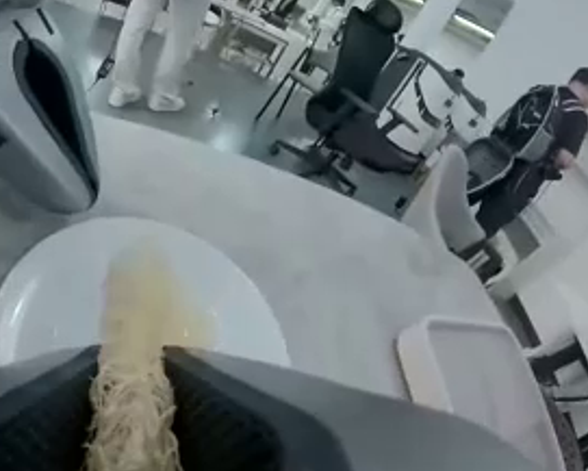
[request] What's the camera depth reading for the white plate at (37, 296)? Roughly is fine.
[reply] about 123 millimetres
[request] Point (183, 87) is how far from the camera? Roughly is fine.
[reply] about 2105 millimetres
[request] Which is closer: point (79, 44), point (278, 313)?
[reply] point (278, 313)
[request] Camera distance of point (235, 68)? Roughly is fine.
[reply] about 3113 millimetres
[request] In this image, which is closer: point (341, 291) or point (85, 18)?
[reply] point (341, 291)
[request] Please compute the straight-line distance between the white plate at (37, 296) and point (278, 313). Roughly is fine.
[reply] about 150 millimetres
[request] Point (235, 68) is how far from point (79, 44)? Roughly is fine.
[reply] about 1670 millimetres
